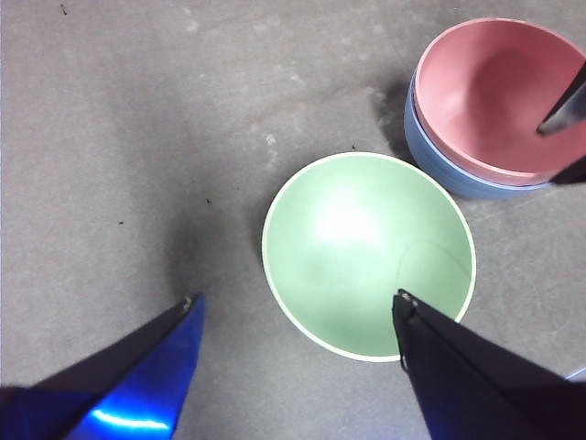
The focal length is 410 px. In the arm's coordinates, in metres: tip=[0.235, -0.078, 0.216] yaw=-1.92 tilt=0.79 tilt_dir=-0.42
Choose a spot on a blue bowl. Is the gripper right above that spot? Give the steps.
Blue bowl: at (439, 165)
Spot straight below the gripper: (281, 369)
Error right in the image ≈ 0.121 m
Error up in the image ≈ 0.145 m
Image right, in the arm's axes = (cos(yaw), sin(yaw)) = (cos(-1.92), sin(-1.92)) = (-0.342, -0.940)
Image up, in the arm's axes = (-sin(yaw), cos(yaw)) = (0.940, -0.342)
Move = error right × image right + error up × image up = 0.121 × (-0.342, -0.940) + 0.145 × (0.940, -0.342) = (0.095, -0.163) m
Target = tip + move = (0.235, -0.078) + (0.095, -0.163) = (0.330, -0.241) m
Distance to move = √(0.095² + (-0.163)²) = 0.189 m
Lined up (within 0.02 m)? 0.189 ≥ 0.02, so no
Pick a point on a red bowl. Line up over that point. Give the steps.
Red bowl: at (494, 92)
Spot straight below the gripper: (281, 369)
Error right in the image ≈ 0.197 m
Error up in the image ≈ 0.244 m
Image right, in the arm's axes = (cos(yaw), sin(yaw)) = (cos(-1.92), sin(-1.92)) = (-0.342, -0.940)
Image up, in the arm's axes = (-sin(yaw), cos(yaw)) = (0.940, -0.342)
Move = error right × image right + error up × image up = 0.197 × (-0.342, -0.940) + 0.244 × (0.940, -0.342) = (0.162, -0.269) m
Target = tip + move = (0.235, -0.078) + (0.162, -0.269) = (0.397, -0.347) m
Distance to move = √(0.162² + (-0.269)²) = 0.314 m
Lined up before the move (within 0.02 m)? 0.314 ≥ 0.02, so no
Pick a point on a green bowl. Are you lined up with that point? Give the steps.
Green bowl: at (366, 252)
Spot straight below the gripper: (281, 369)
Error right in the image ≈ 0.071 m
Error up in the image ≈ 0.093 m
Image right, in the arm's axes = (cos(yaw), sin(yaw)) = (cos(-1.92), sin(-1.92)) = (-0.342, -0.940)
Image up, in the arm's axes = (-sin(yaw), cos(yaw)) = (0.940, -0.342)
Move = error right × image right + error up × image up = 0.071 × (-0.342, -0.940) + 0.093 × (0.940, -0.342) = (0.063, -0.099) m
Target = tip + move = (0.235, -0.078) + (0.063, -0.099) = (0.298, -0.177) m
Distance to move = √(0.063² + (-0.099)²) = 0.117 m
Lined up (within 0.02 m)? 0.117 ≥ 0.02, so no
